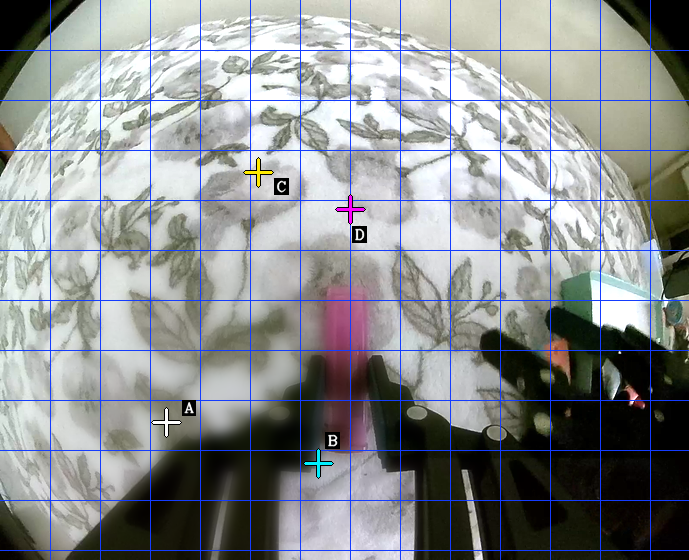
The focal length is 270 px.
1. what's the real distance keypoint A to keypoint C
approx 15.1 cm
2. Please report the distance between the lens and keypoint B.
Depth: 11.3 cm.
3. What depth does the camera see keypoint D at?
The depth is 14.2 cm.
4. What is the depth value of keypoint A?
10.5 cm or so.
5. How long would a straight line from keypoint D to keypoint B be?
approx 13.6 cm
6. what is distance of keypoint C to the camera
Roughly 14.0 cm from the viewpoint.
